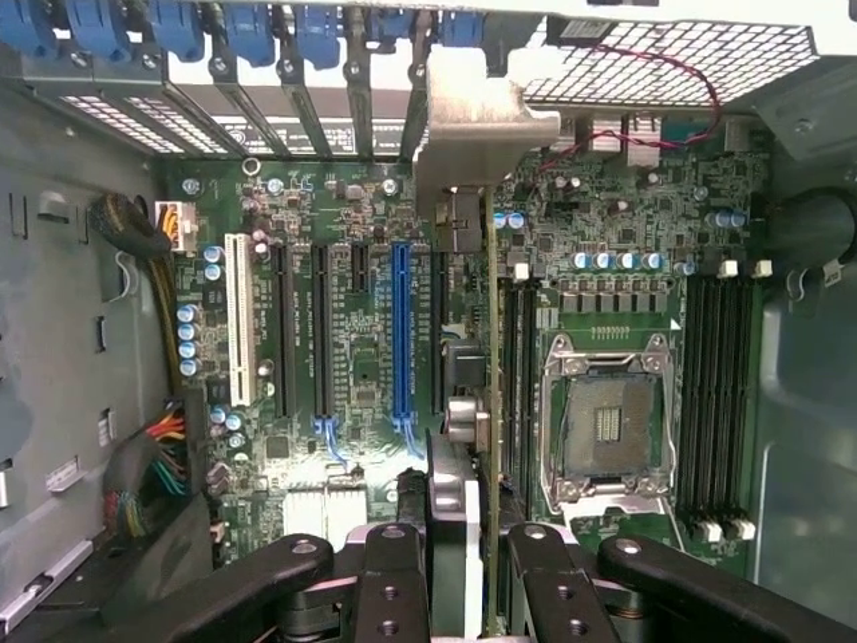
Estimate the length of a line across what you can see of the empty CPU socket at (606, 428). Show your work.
Real size ≈ 8.3 cm
Endpoints: (606, 352), (606, 503)
Apparent size = 503 - 352 = 151 px
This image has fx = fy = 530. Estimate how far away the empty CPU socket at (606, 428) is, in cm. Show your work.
Distance = focal length * real size / apparent size = 530 * 8.3 / 151 = 29.1 cm
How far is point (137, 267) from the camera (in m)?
0.245
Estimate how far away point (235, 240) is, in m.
0.258
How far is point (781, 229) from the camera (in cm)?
28.3
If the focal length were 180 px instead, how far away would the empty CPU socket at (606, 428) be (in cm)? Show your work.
Distance = focal length * real size / apparent size = 180 * 8.3 / 151 = 9.9 cm
